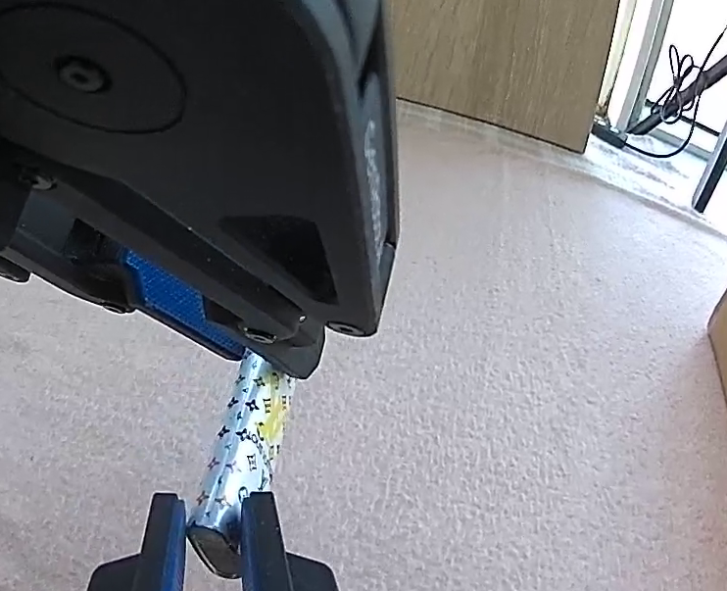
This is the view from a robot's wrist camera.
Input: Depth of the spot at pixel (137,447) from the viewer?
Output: Roughly 20.0 centimeters.
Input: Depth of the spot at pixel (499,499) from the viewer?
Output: Roughly 21.4 centimeters.
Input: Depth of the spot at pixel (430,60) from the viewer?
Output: Roughly 48.2 centimeters.
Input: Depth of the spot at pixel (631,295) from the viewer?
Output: Roughly 33.7 centimeters.
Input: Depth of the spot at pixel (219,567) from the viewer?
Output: Roughly 12.0 centimeters.
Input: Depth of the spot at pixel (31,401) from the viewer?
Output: Roughly 20.4 centimeters.
